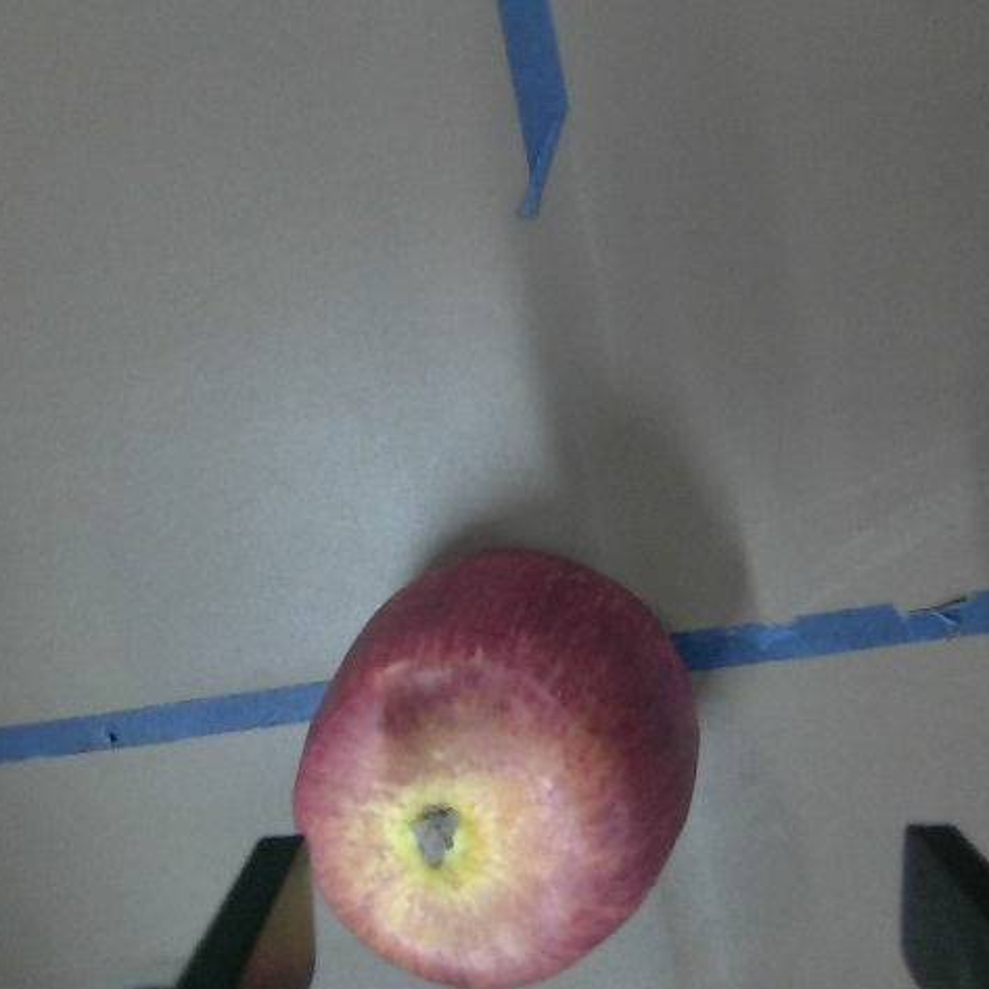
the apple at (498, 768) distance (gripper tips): 22 mm
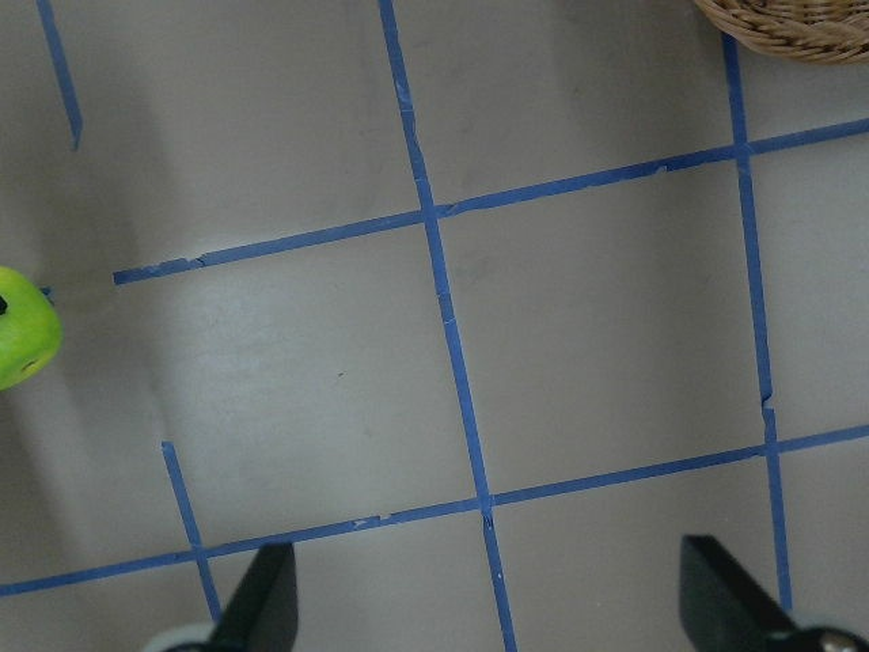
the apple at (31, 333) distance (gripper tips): 383 mm
